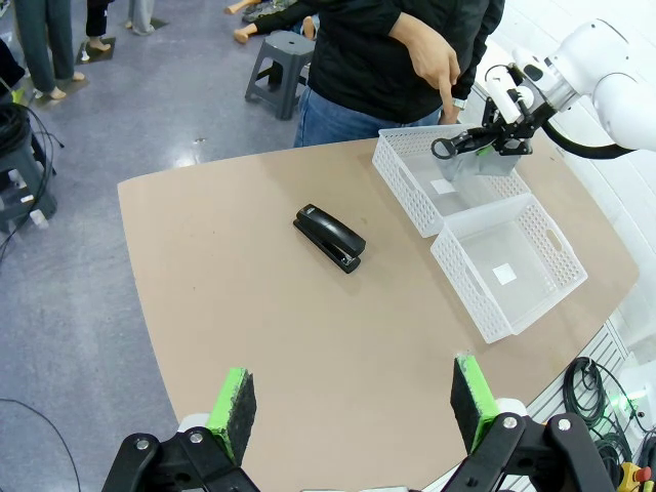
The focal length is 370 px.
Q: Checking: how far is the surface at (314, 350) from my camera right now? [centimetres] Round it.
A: 48cm.
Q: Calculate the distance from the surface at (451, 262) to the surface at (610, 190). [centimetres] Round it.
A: 171cm.
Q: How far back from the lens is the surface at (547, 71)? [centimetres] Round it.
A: 44cm.
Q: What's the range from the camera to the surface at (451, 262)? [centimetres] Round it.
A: 59cm.
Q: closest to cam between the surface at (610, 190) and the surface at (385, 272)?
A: The surface at (385, 272).
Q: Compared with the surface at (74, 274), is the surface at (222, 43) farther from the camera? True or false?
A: True.
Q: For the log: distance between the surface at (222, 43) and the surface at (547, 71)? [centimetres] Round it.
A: 264cm.
